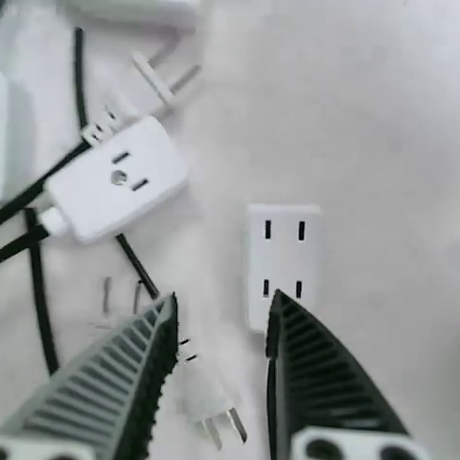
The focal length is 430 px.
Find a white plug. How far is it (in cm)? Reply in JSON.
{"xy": [136, 170], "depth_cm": 16.8}
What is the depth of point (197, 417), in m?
0.189
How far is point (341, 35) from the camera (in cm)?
15.6
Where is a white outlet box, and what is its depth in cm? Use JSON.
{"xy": [285, 251], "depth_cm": 17.2}
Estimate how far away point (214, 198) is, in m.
0.173
